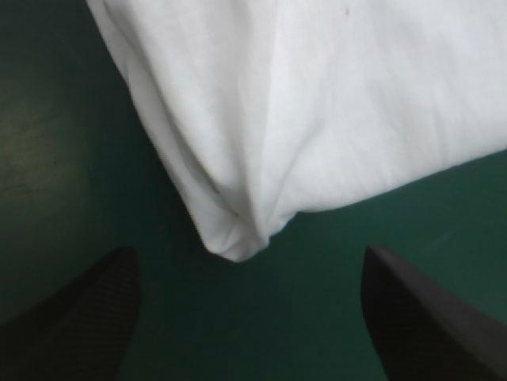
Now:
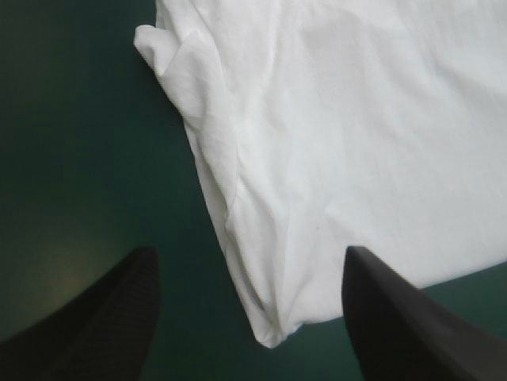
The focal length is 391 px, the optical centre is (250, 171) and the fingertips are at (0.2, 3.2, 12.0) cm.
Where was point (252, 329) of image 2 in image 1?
[196, 225]
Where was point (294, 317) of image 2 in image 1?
[283, 205]
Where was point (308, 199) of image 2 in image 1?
out of view
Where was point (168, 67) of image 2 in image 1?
out of view
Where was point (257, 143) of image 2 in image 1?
out of view
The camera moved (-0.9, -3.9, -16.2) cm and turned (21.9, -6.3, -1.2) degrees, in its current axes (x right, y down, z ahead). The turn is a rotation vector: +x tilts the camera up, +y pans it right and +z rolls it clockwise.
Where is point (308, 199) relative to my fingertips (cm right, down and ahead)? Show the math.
Match in image 1: out of view, so can't triangulate
Depth ≈ 29.9 cm
Right of the camera = (x - centre x) · depth / focal length = (308 - 250) · 29.9 / 391 = 4.4 cm
Down from the camera = (y - centre y) · depth / focal length = (199 - 171) · 29.9 / 391 = 2.1 cm
From the fingertips = (right, down, depth) - fingertips = (4.4, 2.1, 29.9) - (0.2, 3.2, 12.0) = (4.2, -1.1, 17.9) cm
Between the fingers? no
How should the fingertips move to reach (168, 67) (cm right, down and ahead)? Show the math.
Match in image 1: out of view, so can't triangulate
Depth ≈ 29.8 cm
Right of the camera = (x - centre x) · depth / focal length = (168 - 250) · 29.8 / 391 = -6.2 cm
Down from the camera = (y - centre y) · depth / focal length = (67 - 171) · 29.8 / 391 = -7.9 cm
From the fingertips = (right, down, depth) - fingertips = (-6.2, -7.9, 29.8) - (0.2, 3.2, 12.0) = (-6.4, -11.1, 17.8) cm
Between the fingers? no
